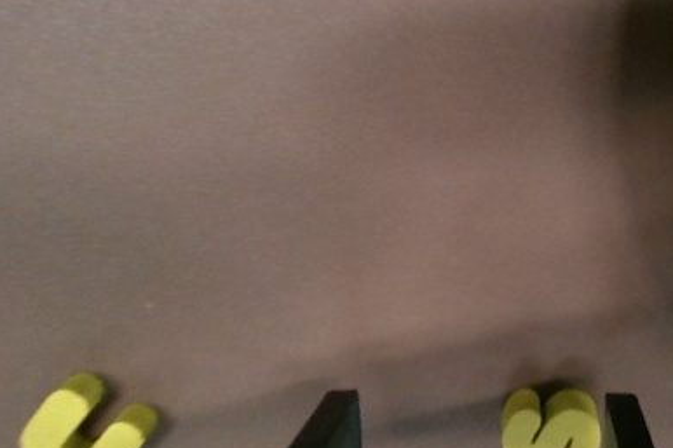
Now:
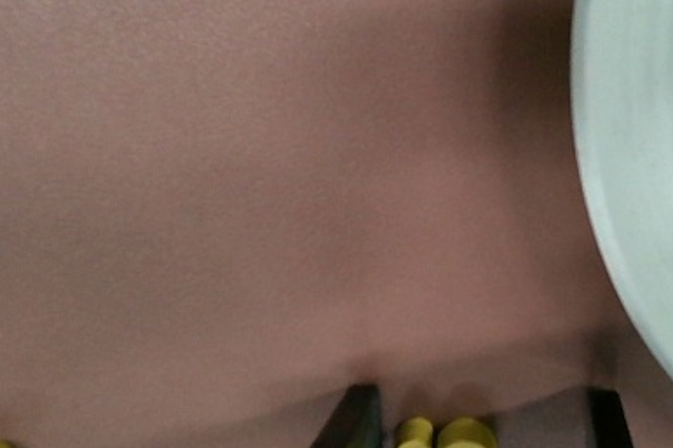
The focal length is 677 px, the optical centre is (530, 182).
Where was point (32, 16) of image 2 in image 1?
[201, 16]
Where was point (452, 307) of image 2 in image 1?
[563, 286]
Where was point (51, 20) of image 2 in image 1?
[217, 19]
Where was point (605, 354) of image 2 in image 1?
out of view
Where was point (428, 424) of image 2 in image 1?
[534, 394]
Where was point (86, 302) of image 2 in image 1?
[231, 278]
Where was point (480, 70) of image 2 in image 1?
[601, 68]
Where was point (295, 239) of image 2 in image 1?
[424, 222]
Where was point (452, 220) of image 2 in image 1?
[568, 206]
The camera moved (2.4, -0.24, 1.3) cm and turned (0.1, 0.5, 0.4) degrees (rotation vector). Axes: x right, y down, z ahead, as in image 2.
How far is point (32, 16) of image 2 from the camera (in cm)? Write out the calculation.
Same point in image 1: (201, 16)
Lens distortion: too large to triangulate
Depth ≈ 12.6 cm
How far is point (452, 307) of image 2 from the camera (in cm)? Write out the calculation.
Same point in image 1: (563, 286)
Lens distortion: small
With the camera's turn undone = (563, 286) rotated by (-0.1, -0.5, -0.4) degrees = (558, 287)
Shift in x = 558 − 452 = 106 px
Pixels from centre = 558 − 530 = 28 px
Depth = (focal length × move right − pixels from centre × move ahead) / shift = (677 × 2.4 − 28 × 1.3) / 106 = (1624.8 − 36.4) / 106 = 1588.4 / 106 = 15.0 cm
